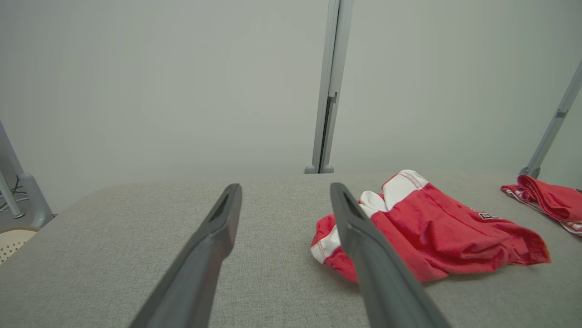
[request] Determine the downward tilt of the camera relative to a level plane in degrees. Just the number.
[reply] 24
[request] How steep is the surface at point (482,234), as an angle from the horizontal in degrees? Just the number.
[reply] 9
